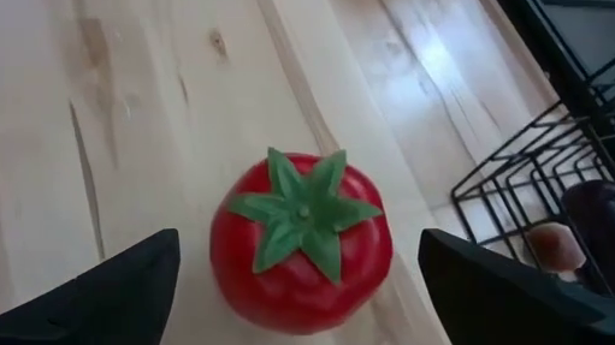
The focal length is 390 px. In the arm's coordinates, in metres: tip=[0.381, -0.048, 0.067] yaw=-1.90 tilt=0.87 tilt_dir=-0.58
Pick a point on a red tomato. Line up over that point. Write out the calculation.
Red tomato: pixel (300, 255)
Spot straight below the gripper: (292, 265)
Offset right in the image ≈ 0.003 m
Offset up in the image ≈ 0.003 m
Image right, in the arm's axes = (cos(yaw), sin(yaw)) = (cos(-1.90), sin(-1.90)) = (-0.323, -0.946)
Image up, in the arm's axes = (-sin(yaw), cos(yaw)) = (0.946, -0.323)
Move = offset right × image right + offset up × image up = 0.003 × (-0.323, -0.946) + 0.003 × (0.946, -0.323) = (0.002, -0.004) m
Target = tip + move = (0.381, -0.048) + (0.002, -0.004) = (0.383, -0.052) m
Length of the move = √(0.002² + (-0.004)²) = 0.004 m
Already lined up (within 0.02 m)? 0.004 < 0.02, so yes
